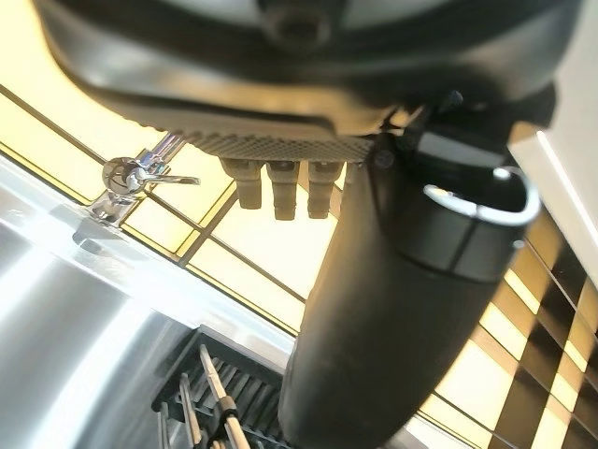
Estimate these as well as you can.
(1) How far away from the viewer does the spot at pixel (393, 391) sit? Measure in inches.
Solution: 2.8 in
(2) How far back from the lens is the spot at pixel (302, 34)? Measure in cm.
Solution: 4.0 cm
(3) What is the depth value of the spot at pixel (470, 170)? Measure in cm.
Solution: 4.8 cm
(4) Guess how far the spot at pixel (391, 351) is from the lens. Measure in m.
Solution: 0.065 m
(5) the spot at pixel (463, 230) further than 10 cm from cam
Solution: no
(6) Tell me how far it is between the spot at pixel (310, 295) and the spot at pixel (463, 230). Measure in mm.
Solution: 43 mm
